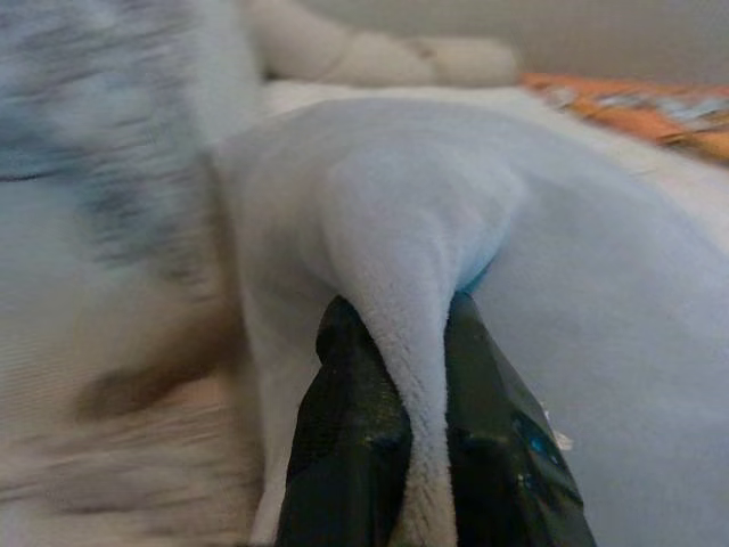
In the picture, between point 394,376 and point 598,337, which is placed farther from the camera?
point 598,337

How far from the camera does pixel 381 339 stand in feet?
0.22

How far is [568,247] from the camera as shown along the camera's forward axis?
0.12 m

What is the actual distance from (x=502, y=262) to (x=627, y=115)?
3.626 ft

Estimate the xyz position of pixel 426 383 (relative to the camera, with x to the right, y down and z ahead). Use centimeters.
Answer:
(0.8, 1.5, 6.3)

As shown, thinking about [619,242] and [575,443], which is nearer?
[575,443]

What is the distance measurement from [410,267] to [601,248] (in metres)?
0.07

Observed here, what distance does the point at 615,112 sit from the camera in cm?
108.8

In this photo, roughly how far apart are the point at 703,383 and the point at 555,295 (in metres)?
0.03

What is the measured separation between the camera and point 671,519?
7.7cm

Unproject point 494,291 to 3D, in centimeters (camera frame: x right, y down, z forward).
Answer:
(2.8, 0.4, 10.4)

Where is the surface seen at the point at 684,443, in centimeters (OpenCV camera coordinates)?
(5.9, 3.2, 8.7)

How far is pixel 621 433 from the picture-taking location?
0.281ft

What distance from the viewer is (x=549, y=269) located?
4.46 inches

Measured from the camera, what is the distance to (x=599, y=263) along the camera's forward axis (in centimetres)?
11.8

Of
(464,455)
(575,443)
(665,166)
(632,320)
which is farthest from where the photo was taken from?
(665,166)

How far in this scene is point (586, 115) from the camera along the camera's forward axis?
1052 millimetres

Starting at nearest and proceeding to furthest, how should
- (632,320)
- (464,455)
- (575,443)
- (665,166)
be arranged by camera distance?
(464,455) → (575,443) → (632,320) → (665,166)

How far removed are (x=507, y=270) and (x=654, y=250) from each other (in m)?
0.04

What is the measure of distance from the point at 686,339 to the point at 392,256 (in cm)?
7.6

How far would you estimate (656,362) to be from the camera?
0.324ft

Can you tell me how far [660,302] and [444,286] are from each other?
0.07m

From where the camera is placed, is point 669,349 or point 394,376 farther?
point 669,349
